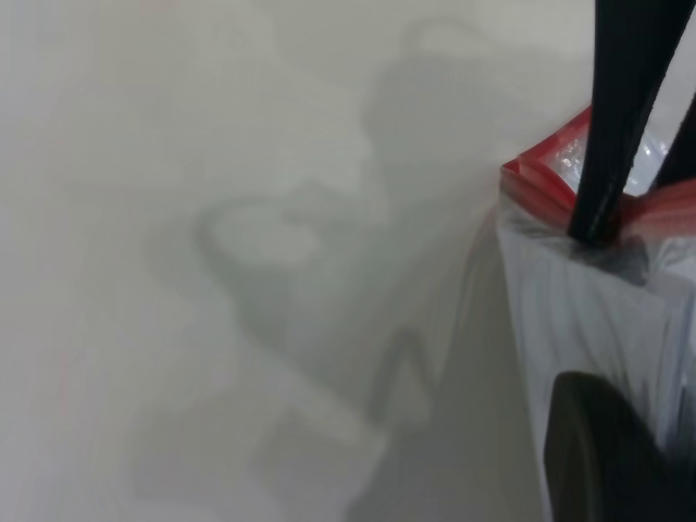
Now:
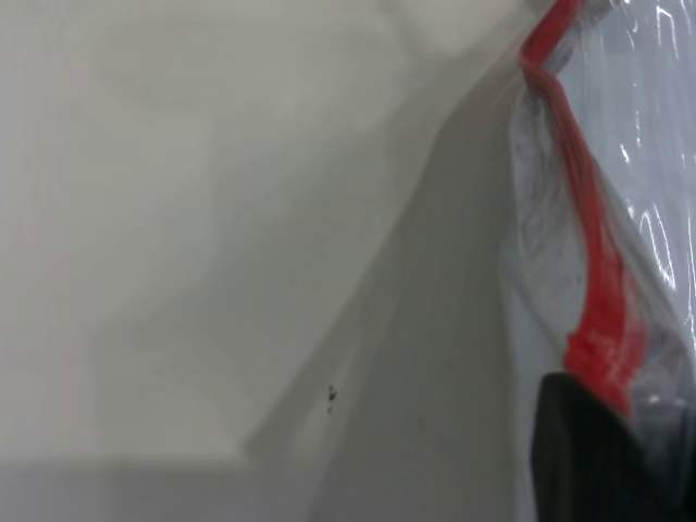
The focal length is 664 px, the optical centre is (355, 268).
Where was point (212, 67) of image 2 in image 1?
[207, 383]
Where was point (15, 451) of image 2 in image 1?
out of view
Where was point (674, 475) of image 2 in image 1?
on the gripper
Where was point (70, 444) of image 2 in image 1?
out of view
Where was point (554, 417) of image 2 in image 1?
on the gripper
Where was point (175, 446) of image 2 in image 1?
out of view
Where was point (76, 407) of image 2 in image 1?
out of view
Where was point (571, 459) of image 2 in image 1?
on the gripper
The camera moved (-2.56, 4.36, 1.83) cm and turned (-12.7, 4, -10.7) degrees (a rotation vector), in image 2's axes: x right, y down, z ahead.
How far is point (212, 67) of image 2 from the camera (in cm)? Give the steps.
Match in image 1: (207, 383)
Lens distortion: small
Corrected for the turn = (207, 383) rotated by (12.7, -4, 10.7) degrees = (154, 202)
Shift in y = 202 − 67 = 135 px
Pixels from centre = 202 − 268 = -66 px
Depth = (focal length × move down − pixels from centre × move ahead) / shift = (664 × 4.36 − (-66) × 1.83) / 135 = (2895.04 − (-120.78)) / 135 = 3015.82 / 135 = 22.3 cm
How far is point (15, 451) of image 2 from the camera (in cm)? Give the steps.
Match in image 1: out of view, so can't triangulate
Depth ≈ 17.2 cm
